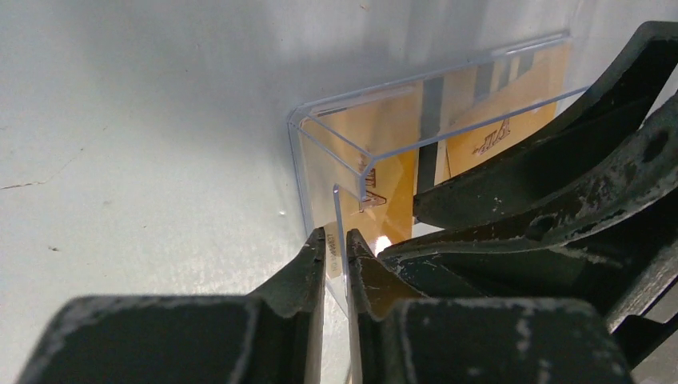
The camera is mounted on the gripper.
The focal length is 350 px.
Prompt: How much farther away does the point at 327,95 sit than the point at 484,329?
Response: ~11.6 cm.

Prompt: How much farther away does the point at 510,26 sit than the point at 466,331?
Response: ~15.1 cm.

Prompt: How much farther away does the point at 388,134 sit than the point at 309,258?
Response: ~6.2 cm.

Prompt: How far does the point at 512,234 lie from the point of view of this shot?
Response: ~10.5 cm.

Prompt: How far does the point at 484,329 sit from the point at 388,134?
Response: ~14.3 cm.

